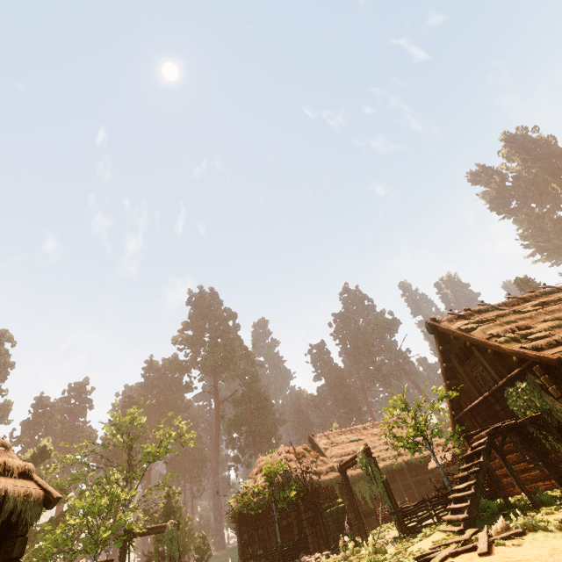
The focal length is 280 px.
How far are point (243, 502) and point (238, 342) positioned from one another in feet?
155

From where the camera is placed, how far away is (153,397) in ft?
202

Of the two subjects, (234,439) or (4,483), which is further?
(234,439)

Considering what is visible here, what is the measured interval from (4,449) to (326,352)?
2961 inches

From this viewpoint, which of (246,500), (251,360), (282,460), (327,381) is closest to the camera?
(246,500)

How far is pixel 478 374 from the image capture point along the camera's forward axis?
13.8 m

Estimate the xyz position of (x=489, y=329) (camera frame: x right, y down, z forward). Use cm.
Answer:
(945, 221, 1273)

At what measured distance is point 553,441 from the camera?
33.1 ft

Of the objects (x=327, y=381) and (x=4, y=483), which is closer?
(x=4, y=483)

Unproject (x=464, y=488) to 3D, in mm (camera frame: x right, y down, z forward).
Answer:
(6475, 7344, 9938)

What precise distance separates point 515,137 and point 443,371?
306 feet

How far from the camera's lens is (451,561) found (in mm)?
6500

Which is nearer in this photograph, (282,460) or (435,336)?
(435,336)

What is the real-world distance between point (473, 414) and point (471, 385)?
149cm

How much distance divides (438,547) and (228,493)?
283 feet

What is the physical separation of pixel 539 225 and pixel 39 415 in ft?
383

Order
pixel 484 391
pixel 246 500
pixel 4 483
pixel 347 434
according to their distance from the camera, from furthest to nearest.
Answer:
pixel 347 434 > pixel 246 500 > pixel 484 391 > pixel 4 483

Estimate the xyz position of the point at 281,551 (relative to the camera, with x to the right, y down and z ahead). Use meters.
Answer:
(0.02, 14.51, 15.05)

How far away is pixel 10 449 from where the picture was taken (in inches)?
297

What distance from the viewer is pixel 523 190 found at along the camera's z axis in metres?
76.5

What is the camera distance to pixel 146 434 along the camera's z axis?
163 ft

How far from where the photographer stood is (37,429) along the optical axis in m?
44.6

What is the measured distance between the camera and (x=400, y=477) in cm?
2427
